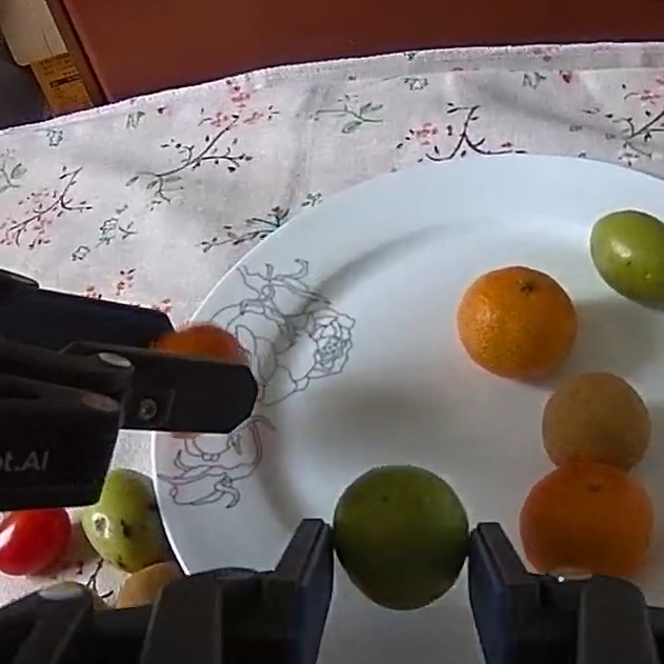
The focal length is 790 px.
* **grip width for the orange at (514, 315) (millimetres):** 36
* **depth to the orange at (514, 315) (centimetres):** 22.2
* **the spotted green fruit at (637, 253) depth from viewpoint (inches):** 9.1
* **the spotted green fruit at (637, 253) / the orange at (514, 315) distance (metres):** 0.046
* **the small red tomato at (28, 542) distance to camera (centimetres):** 22.3
